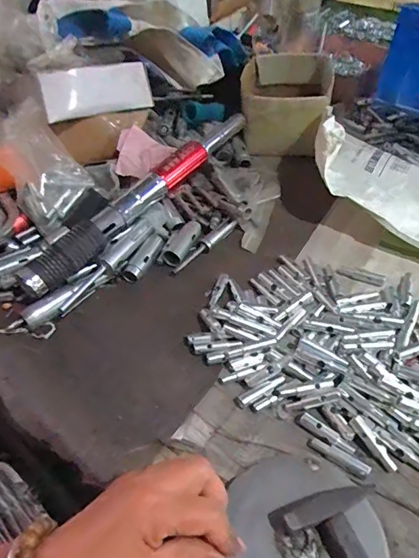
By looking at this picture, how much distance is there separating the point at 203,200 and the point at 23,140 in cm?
23.4

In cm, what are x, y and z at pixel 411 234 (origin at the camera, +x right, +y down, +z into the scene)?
(24.3, -5.3, 52.3)

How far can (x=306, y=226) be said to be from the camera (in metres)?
0.590

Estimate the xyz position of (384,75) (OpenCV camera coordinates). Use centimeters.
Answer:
(25.3, -29.4, 62.7)

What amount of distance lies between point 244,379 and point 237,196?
10.91 inches

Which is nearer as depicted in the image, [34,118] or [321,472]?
[321,472]

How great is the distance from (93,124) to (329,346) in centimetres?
42.3

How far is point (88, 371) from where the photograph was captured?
1.464 feet

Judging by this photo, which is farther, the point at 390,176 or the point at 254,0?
the point at 254,0

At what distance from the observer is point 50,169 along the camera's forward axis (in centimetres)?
57.1

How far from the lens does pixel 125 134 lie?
59.5 centimetres

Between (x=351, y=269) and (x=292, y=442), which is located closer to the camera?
(x=292, y=442)

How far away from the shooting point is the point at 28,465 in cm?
79.6

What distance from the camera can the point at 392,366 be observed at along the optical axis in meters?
0.427

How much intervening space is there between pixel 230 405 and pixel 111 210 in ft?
0.905

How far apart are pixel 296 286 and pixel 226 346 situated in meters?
0.115

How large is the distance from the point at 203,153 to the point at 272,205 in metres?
0.121

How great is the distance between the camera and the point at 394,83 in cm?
62.3

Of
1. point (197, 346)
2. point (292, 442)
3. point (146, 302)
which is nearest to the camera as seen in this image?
point (292, 442)

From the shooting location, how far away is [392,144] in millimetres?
679

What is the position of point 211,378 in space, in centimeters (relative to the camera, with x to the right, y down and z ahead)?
(0.2, 10.0, 43.6)

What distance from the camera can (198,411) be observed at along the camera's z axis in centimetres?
41.0

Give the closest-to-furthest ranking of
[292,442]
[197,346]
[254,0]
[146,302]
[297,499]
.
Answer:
1. [297,499]
2. [292,442]
3. [197,346]
4. [146,302]
5. [254,0]
